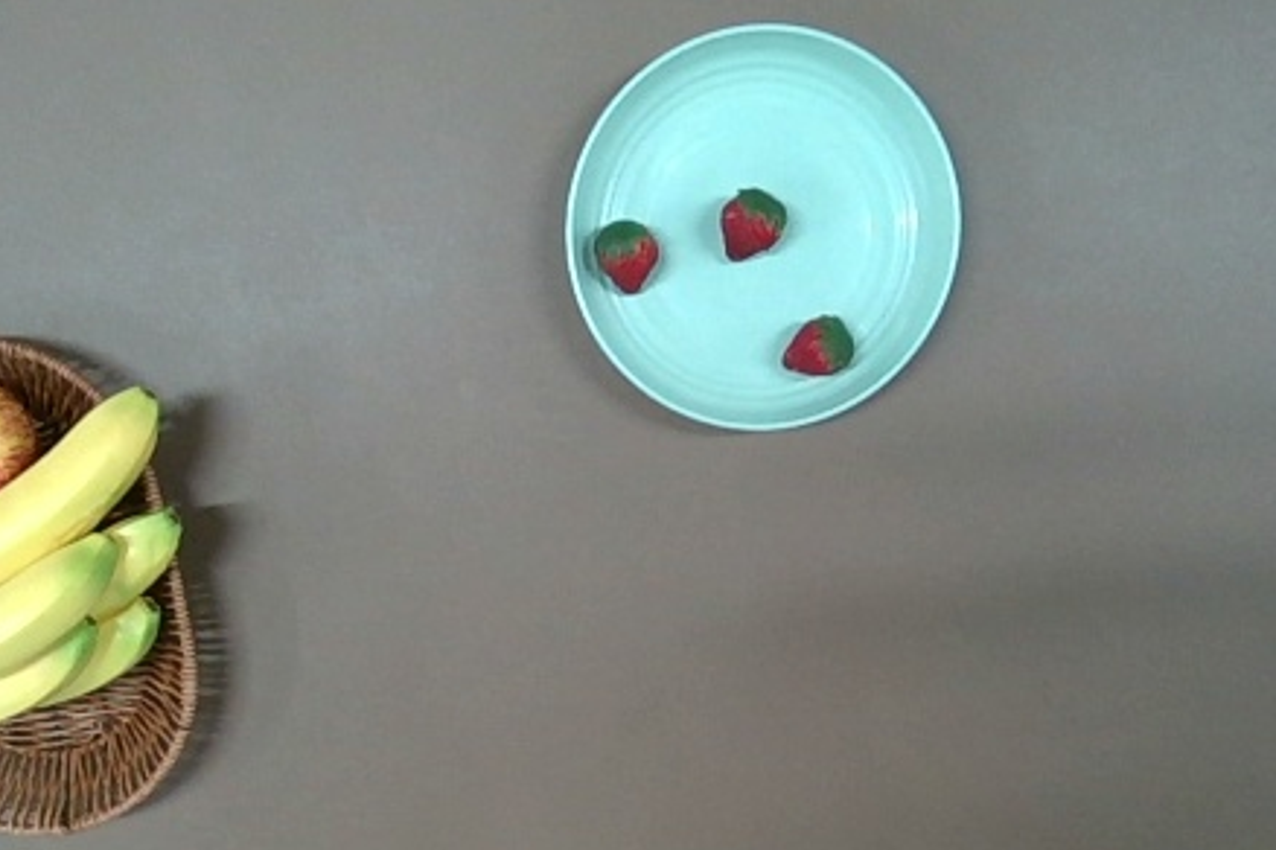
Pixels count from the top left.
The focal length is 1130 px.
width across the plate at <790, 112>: 20.0 cm.
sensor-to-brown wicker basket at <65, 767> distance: 64.6 cm.
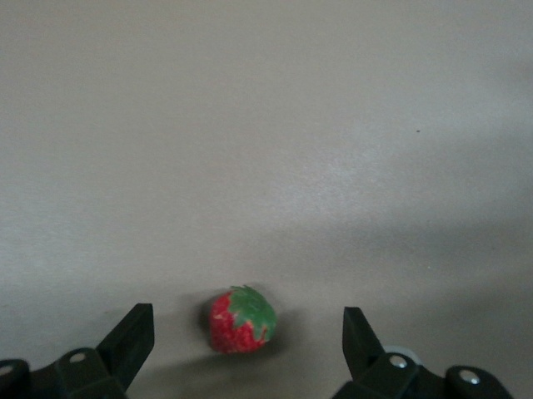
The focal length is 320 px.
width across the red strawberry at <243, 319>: 3.3 cm.
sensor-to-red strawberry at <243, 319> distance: 14.9 cm.
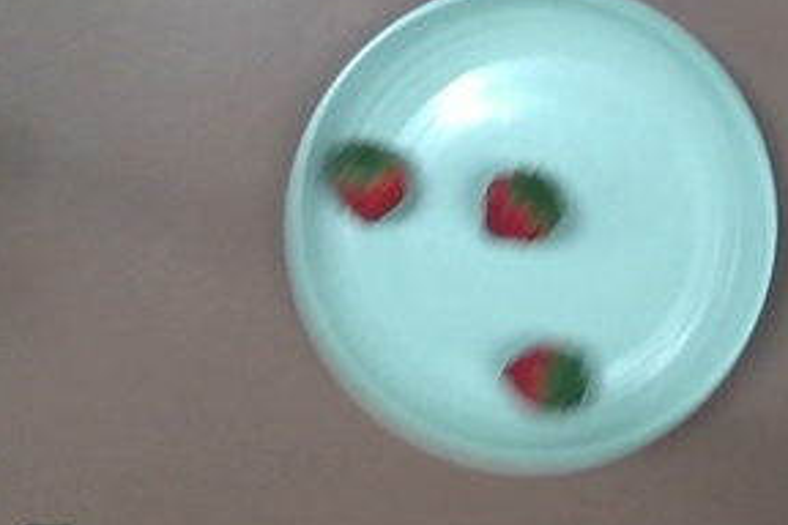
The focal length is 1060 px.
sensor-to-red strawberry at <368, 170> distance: 44.1 cm.
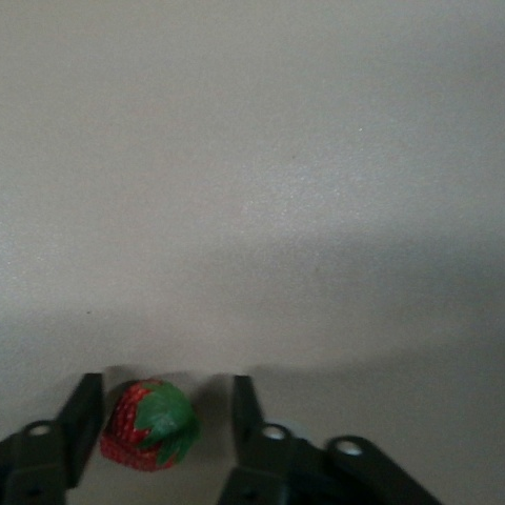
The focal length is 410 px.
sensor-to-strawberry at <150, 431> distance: 14.2 cm.
